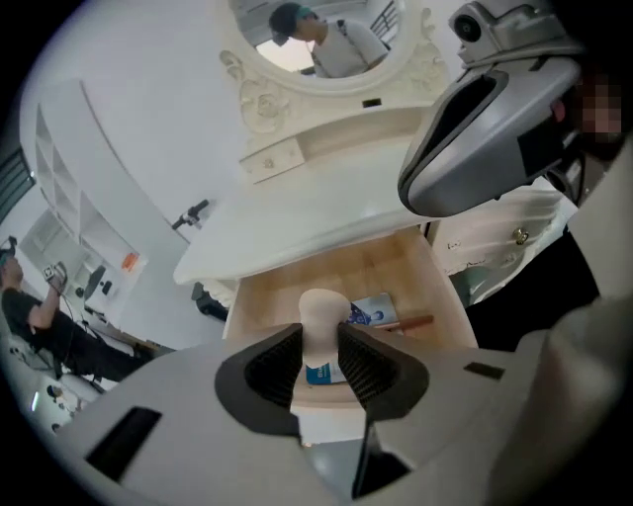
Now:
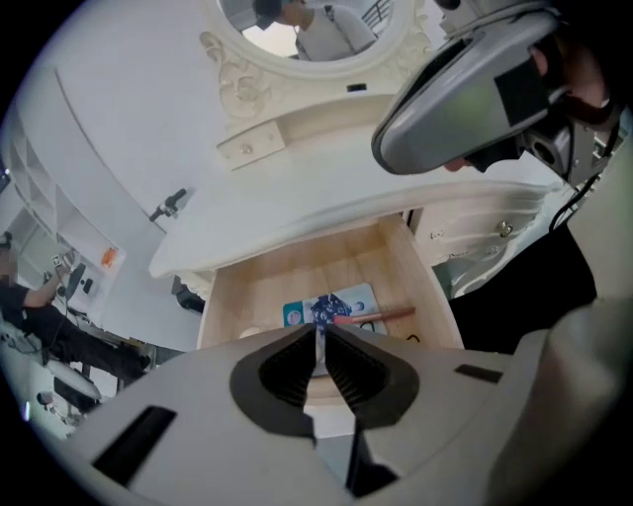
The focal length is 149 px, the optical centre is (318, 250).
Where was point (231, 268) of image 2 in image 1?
[254, 277]
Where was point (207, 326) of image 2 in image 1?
[230, 332]
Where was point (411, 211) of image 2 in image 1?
[429, 223]
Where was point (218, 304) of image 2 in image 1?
[240, 311]
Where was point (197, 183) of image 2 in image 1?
[220, 195]
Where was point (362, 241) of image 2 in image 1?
[380, 252]
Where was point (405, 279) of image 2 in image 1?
[422, 289]
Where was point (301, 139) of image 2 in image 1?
[318, 154]
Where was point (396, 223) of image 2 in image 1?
[413, 235]
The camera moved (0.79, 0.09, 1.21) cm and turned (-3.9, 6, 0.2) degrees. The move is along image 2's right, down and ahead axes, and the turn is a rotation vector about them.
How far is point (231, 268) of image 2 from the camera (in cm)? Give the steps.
Same point in image 1: (254, 277)
Lens distortion: too large to triangulate
Depth by eye ≈ 25.7 cm
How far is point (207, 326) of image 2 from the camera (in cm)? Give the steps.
Same point in image 1: (230, 332)
Lens distortion: too large to triangulate
Depth by eye ≈ 17.5 cm
